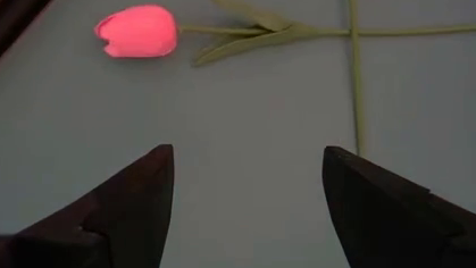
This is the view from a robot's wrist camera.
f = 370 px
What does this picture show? It shows a pink tulip and another green stem on a grey surface, seen from above a dark gripper.
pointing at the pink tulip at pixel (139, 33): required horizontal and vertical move The move is 6.1 centimeters to the left and 1.7 centimeters up.
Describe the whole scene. A bright pink tulip with a green stem and leaves lies across a plain grey surface. Another thin green stem crosses it on the right and runs down towards the middle of the view. Two dark gripper fingers reach in from the bottom corners.
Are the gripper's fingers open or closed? They are open, with a gap between them.
